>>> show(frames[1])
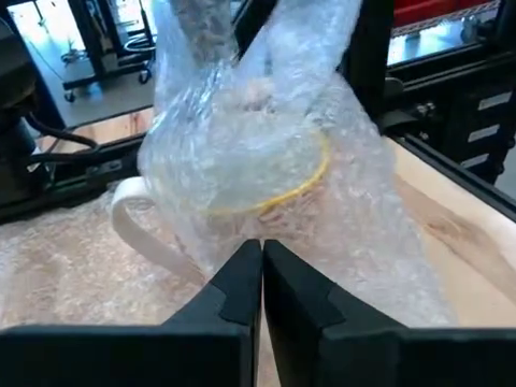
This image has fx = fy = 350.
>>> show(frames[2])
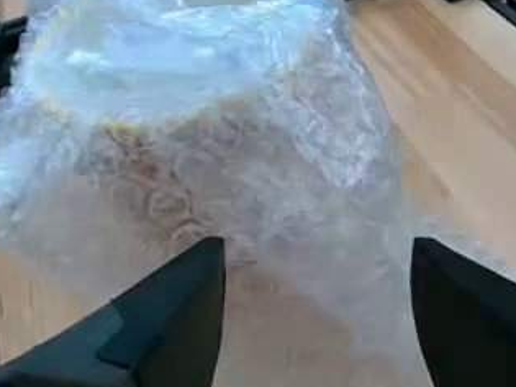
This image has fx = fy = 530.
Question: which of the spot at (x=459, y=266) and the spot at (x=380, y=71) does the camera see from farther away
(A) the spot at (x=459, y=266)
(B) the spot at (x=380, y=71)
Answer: B

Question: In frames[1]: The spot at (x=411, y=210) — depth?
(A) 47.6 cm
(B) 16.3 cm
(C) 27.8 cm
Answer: C

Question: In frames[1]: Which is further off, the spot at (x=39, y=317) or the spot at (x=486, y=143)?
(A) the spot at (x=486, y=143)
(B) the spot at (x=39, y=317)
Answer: A

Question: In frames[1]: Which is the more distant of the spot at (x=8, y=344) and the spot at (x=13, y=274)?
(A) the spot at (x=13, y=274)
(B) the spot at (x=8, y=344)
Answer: A

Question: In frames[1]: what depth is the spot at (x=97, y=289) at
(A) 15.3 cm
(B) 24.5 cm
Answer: B

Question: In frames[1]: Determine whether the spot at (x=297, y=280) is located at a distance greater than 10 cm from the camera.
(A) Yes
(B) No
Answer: B

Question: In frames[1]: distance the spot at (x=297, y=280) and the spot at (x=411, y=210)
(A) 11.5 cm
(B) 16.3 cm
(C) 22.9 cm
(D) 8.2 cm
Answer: C

